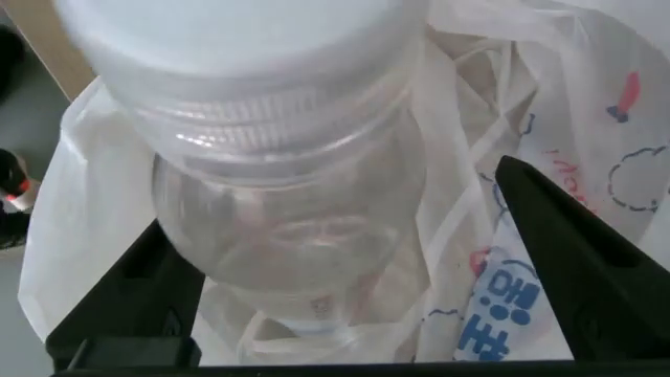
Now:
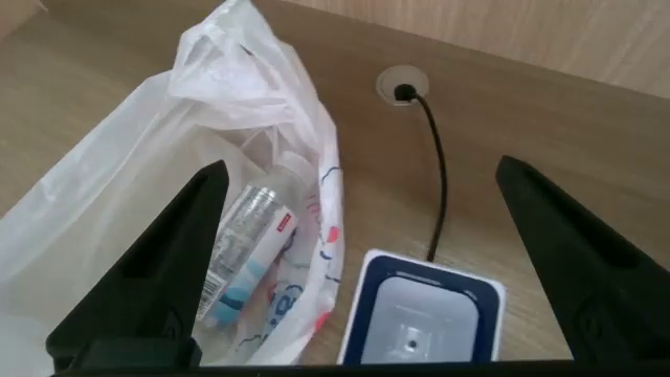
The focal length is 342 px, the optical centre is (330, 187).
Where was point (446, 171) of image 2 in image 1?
out of view
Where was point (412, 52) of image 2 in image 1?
out of view
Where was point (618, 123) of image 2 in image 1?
out of view
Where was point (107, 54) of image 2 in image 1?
out of view
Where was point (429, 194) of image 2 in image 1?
out of view
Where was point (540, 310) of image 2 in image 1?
out of view
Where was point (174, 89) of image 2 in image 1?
out of view
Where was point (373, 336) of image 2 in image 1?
out of view
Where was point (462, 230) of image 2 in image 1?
out of view
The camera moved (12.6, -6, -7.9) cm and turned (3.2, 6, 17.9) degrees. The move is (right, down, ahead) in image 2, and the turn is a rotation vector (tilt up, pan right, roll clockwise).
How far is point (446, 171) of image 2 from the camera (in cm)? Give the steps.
In image 1: out of view, so can't triangulate
Depth ≈ 30.4 cm
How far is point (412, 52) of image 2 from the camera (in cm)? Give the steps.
In image 1: out of view, so can't triangulate
Depth ≈ 39.1 cm
